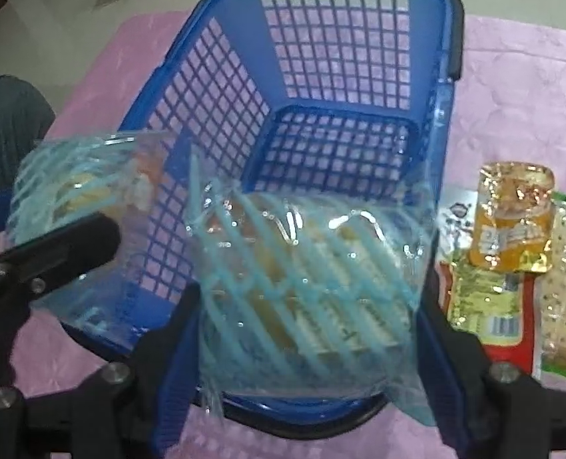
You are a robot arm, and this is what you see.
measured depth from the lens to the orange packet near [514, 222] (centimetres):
25.1
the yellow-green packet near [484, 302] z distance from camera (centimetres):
24.1
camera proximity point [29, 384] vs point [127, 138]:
point [127, 138]
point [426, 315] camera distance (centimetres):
9.6
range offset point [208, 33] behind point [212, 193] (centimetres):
14.3
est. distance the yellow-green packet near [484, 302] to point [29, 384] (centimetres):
39.6
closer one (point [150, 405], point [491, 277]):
point [150, 405]
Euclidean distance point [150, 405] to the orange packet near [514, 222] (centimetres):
26.1
